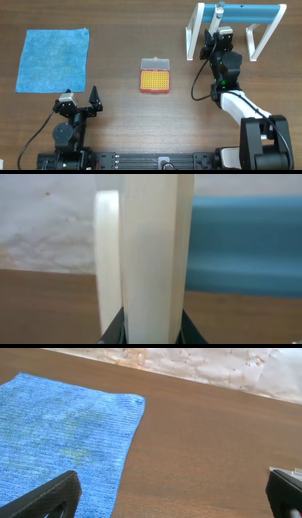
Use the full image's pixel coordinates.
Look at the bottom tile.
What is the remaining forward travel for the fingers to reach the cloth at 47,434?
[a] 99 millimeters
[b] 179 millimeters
b
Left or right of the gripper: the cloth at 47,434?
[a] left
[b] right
a
